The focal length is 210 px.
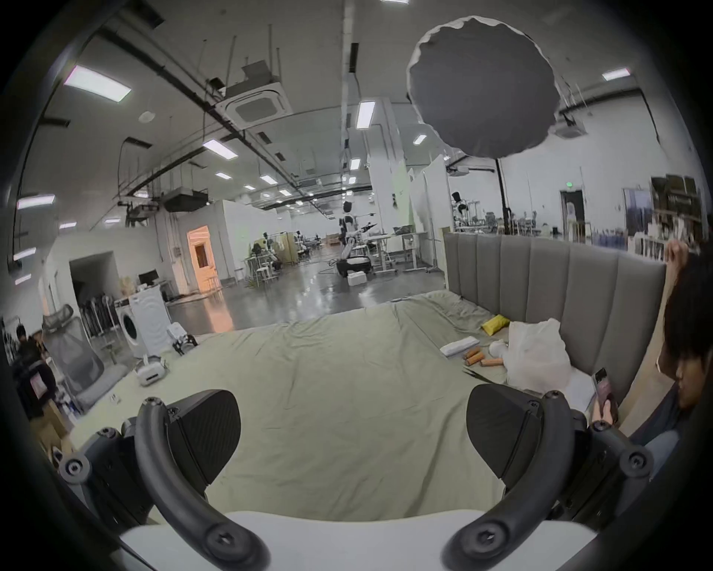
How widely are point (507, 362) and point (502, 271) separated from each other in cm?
37.0

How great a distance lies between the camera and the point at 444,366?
601 millimetres

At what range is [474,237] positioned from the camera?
0.859 metres

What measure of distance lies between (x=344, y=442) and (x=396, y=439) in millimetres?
119

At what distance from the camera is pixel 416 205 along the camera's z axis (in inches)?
153.32

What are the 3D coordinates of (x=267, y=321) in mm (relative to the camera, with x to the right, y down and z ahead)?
(-1256, 490, 2772)

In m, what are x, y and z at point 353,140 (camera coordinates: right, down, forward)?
(-0.100, -4.834, 5.954)

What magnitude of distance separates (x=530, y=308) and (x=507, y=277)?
0.529ft

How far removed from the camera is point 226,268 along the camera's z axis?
6.212 meters

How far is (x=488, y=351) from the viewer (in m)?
0.605

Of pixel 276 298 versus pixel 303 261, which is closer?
pixel 276 298

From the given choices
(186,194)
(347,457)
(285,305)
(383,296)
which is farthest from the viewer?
(186,194)

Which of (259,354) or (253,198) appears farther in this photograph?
(253,198)

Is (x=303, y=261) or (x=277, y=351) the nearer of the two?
(x=277, y=351)

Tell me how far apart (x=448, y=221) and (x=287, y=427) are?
2900mm

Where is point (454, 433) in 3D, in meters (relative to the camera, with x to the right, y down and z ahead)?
(0.219, 0.330, 0.366)

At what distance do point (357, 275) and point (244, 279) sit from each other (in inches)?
181.51

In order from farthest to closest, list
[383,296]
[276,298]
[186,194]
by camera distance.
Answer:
1. [186,194]
2. [276,298]
3. [383,296]

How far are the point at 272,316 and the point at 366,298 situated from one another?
1.390m

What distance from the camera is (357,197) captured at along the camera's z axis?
22.780ft

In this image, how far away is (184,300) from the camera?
201.40 inches

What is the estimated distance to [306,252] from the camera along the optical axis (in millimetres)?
6905

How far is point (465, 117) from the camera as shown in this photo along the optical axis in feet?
2.518
